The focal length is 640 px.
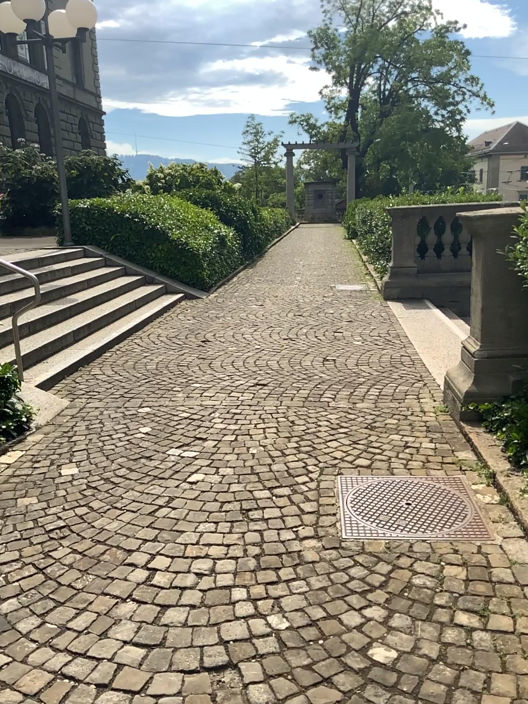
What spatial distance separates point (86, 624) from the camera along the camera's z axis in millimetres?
2313

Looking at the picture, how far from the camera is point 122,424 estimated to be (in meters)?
4.56

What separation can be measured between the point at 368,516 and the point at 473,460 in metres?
1.02

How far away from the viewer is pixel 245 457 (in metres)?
3.79

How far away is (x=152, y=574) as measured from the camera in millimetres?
2629

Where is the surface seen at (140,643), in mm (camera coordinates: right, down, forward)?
(-428, 1010, 2210)

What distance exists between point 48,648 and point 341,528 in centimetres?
135

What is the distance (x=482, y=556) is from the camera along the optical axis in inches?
106

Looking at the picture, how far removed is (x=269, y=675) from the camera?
205cm

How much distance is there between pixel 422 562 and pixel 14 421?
9.59ft

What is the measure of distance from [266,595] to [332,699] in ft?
1.93

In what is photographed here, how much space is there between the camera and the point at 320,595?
2.47m

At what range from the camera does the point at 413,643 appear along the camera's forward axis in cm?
219

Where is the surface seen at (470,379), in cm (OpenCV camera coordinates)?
(143, 19, 439)

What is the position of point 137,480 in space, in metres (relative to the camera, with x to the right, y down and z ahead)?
(-0.70, 0.72, 3.53)

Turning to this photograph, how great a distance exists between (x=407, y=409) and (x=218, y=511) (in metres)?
1.88

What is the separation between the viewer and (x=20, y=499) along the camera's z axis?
338cm

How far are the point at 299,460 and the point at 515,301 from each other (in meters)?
1.87
